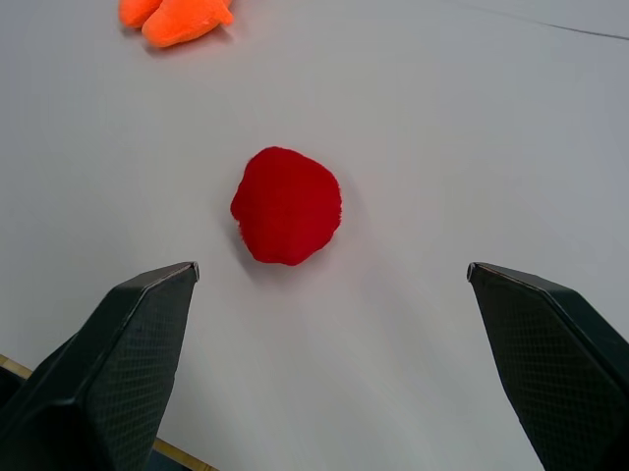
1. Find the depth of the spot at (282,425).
Roughly 18 centimeters from the viewpoint.
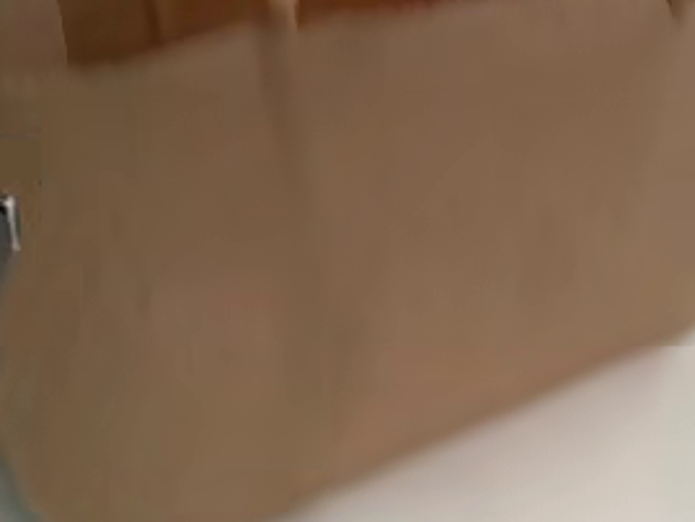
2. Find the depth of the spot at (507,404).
Roughly 27 centimeters from the viewpoint.
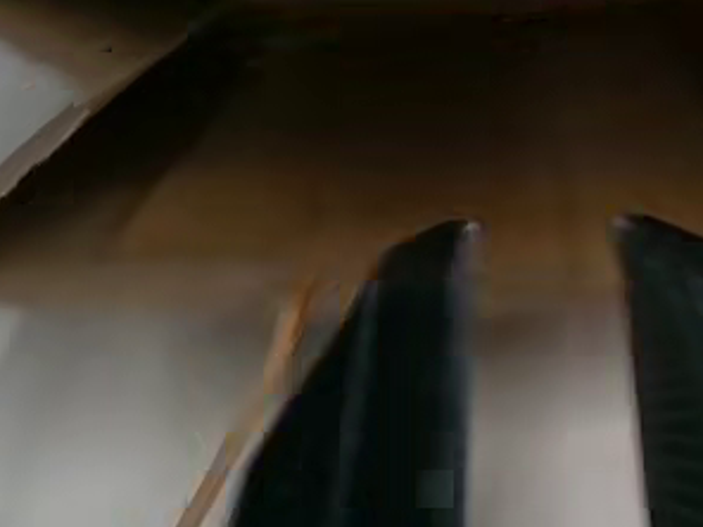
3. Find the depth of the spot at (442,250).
Roughly 8 centimeters from the viewpoint.
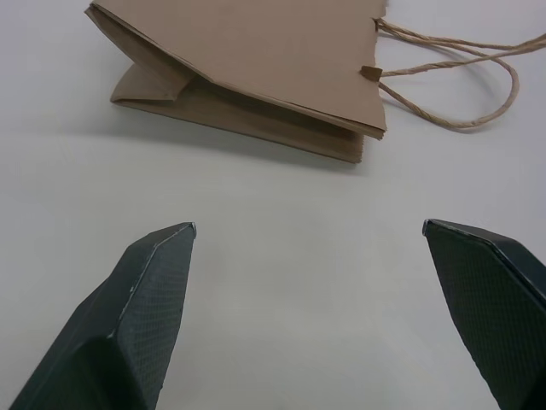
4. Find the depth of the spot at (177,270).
Roughly 8 centimeters from the viewpoint.
